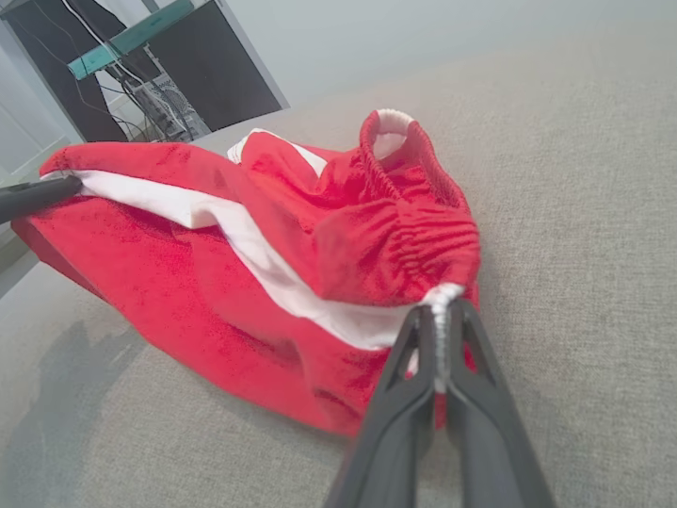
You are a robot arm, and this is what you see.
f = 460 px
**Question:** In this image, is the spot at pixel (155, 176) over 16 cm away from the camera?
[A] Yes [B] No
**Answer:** [A]

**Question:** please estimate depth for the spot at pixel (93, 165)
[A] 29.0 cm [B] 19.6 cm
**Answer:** [A]

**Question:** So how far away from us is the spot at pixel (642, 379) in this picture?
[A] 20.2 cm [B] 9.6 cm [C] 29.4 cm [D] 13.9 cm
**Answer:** [D]

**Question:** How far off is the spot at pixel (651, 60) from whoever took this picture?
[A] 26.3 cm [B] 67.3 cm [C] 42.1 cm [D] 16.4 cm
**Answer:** [A]

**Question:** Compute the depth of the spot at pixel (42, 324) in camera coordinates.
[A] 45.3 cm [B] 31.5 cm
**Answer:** [A]

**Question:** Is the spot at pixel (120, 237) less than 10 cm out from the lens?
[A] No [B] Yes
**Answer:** [A]

